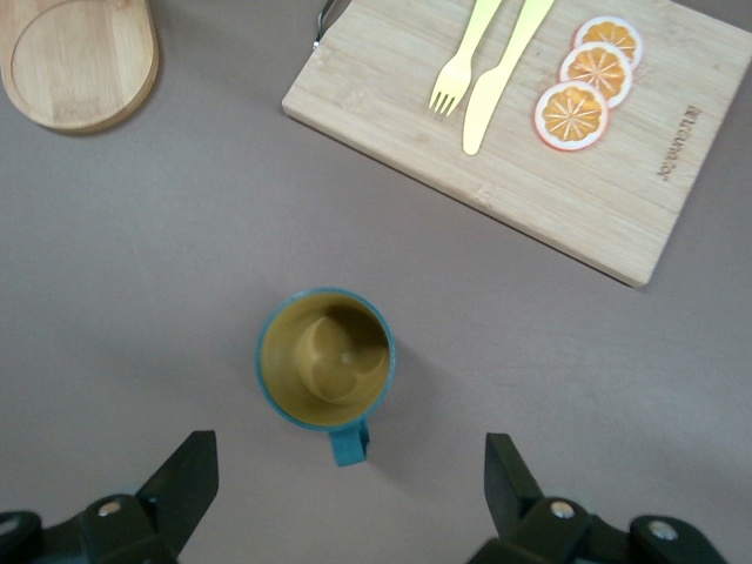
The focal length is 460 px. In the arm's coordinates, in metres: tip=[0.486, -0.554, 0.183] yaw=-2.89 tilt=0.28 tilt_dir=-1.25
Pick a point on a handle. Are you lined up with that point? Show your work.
Handle: at (350, 440)
Where the gripper would land: (372, 414)
Gap right in the picture ≈ -0.009 m
Gap up in the picture ≈ -0.008 m
Picture right, in the arm's axes = (cos(yaw), sin(yaw)) = (cos(-2.89), sin(-2.89)) = (-0.969, -0.249)
Picture up, in the arm's axes = (-sin(yaw), cos(yaw)) = (0.249, -0.969)
Move = gap right × picture right + gap up × picture up = -0.009 × (-0.969, -0.249) + (-0.008) × (0.249, -0.969) = (0.007, 0.010) m
New position = tip + move = (0.486, -0.554) + (0.007, 0.010) = (0.493, -0.544) m
Length of the move = √(0.007² + 0.010²) = 0.012 m
Lined up (within 0.02 m)? 0.012 < 0.02, so yes
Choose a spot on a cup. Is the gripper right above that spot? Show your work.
Cup: at (324, 351)
Where the gripper would land: (372, 414)
Gap right in the picture ≈ -0.036 m
Gap up in the picture ≈ 0.049 m
Picture right, in the arm's axes = (cos(yaw), sin(yaw)) = (cos(-2.89), sin(-2.89)) = (-0.969, -0.249)
Picture up, in the arm's axes = (-sin(yaw), cos(yaw)) = (0.249, -0.969)
Move = gap right × picture right + gap up × picture up = -0.036 × (-0.969, -0.249) + 0.049 × (0.249, -0.969) = (0.047, -0.039) m
New position = tip + move = (0.486, -0.554) + (0.047, -0.039) = (0.533, -0.593) m
Length of the move = √(0.047² + (-0.039)²) = 0.061 m
Lined up (within 0.02 m)? 0.061 ≥ 0.02, so no
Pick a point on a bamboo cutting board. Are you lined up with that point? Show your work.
Bamboo cutting board: at (604, 202)
Where the gripper would land: (372, 414)
Gap right in the picture ≈ 0.187 m
Gap up in the picture ≈ 0.161 m
Picture right, in the arm's axes = (cos(yaw), sin(yaw)) = (cos(-2.89), sin(-2.89)) = (-0.969, -0.249)
Picture up, in the arm's axes = (-sin(yaw), cos(yaw)) = (0.249, -0.969)
Move = gap right × picture right + gap up × picture up = 0.187 × (-0.969, -0.249) + 0.161 × (0.249, -0.969) = (-0.141, -0.203) m
New position = tip + move = (0.486, -0.554) + (-0.141, -0.203) = (0.345, -0.757) m
Length of the move = √((-0.141)² + (-0.203)²) = 0.247 m
Lined up (within 0.02 m)? 0.247 ≥ 0.02, so no
